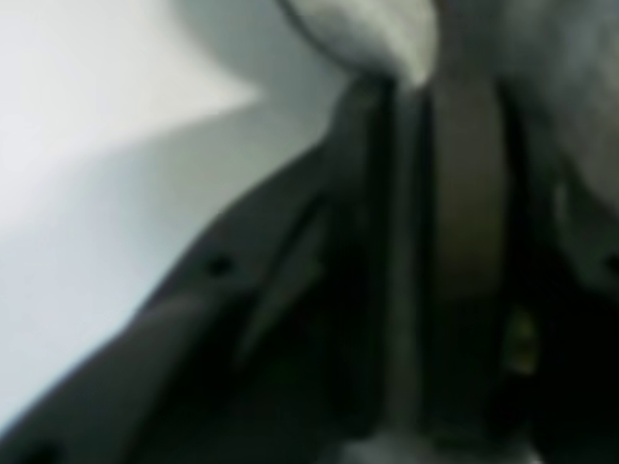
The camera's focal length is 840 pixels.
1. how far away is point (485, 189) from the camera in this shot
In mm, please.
Its depth is about 93 mm.
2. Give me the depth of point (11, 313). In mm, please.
Roughly 132 mm from the viewpoint.
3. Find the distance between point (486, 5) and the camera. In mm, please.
Maybe 120 mm.
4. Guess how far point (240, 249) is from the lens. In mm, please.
91 mm.
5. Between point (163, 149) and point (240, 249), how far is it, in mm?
approx 42 mm
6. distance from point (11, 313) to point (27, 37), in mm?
It's about 40 mm.
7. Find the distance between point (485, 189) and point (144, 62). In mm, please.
58 mm or so.
